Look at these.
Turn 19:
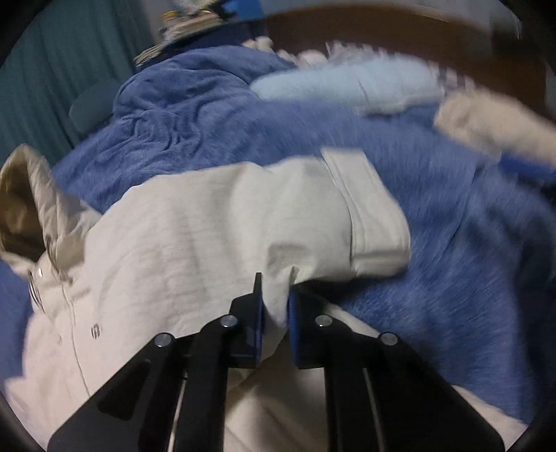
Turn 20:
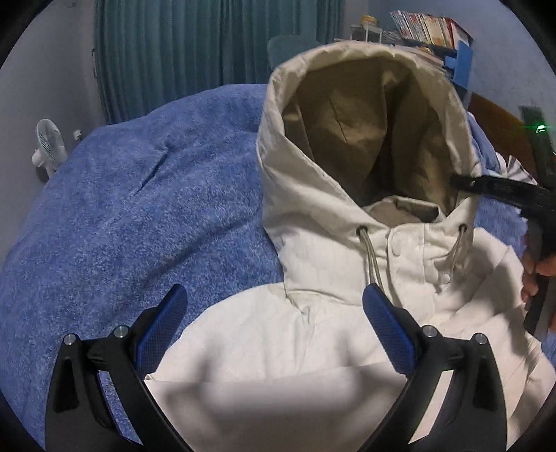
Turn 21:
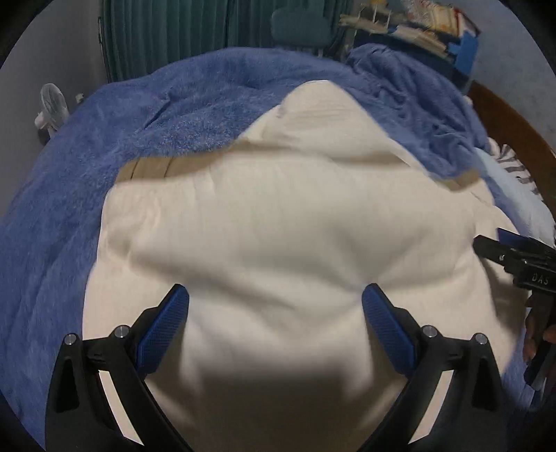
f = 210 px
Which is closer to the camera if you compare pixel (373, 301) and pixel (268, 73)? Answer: Pixel (373, 301)
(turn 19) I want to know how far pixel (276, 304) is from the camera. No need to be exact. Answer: 102 mm
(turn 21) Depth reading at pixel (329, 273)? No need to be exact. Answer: 104 mm
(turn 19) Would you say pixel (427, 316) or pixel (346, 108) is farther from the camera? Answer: Pixel (346, 108)
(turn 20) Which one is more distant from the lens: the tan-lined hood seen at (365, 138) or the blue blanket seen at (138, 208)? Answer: The blue blanket
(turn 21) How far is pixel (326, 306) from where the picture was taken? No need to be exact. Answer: 100 mm
